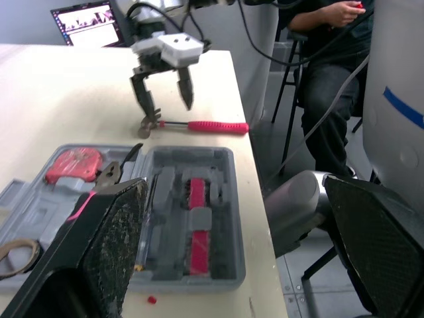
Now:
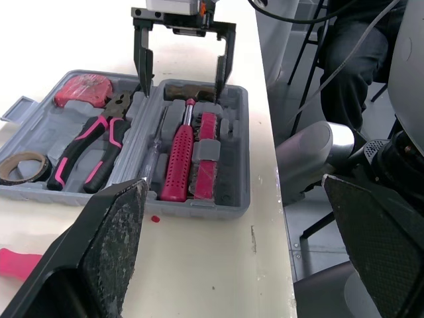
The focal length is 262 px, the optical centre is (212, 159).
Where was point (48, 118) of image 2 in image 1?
[39, 199]
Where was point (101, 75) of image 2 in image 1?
[91, 147]
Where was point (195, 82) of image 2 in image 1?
[182, 147]
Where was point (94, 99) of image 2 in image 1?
[85, 173]
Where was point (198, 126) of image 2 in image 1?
[188, 194]
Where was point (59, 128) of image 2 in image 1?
[51, 208]
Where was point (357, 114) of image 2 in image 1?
[340, 148]
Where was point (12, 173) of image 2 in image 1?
[1, 265]
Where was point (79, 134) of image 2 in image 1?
[72, 214]
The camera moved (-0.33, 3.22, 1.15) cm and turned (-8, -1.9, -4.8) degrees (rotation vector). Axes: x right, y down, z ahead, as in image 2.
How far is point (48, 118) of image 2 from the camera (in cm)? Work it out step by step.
Match in image 1: (39, 199)
Lens distortion: small
Without the rotation = (39, 199) rotated by (8, 1.9, 4.8) degrees = (51, 148)
Disparity in y = 148 − 118 = 30 px
Pixels from centre = 148 − 159 = -11 px
Depth = (focal length × move down − pixels from centre × move ahead) ÷ disparity = (262 × 3.22 − (-11) × 1.15) ÷ 30 = (843.64 − (-12.65)) ÷ 30 = 856.29 ÷ 30 = 28.5 cm
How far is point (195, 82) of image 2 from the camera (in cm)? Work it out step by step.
Match in image 1: (182, 147)
Lens distortion: small
Without the rotation = (182, 147) rotated by (8, 1.9, 4.8) degrees = (193, 108)
Disparity in y = 108 − 82 = 26 px
Pixels from centre = 108 − 159 = -51 px
Depth = (focal length × move down − pixels from centre × move ahead) ÷ disparity = (262 × 3.22 − (-51) × 1.15) ÷ 26 = (843.64 − (-58.65)) ÷ 26 = 902.29 ÷ 26 = 34.7 cm
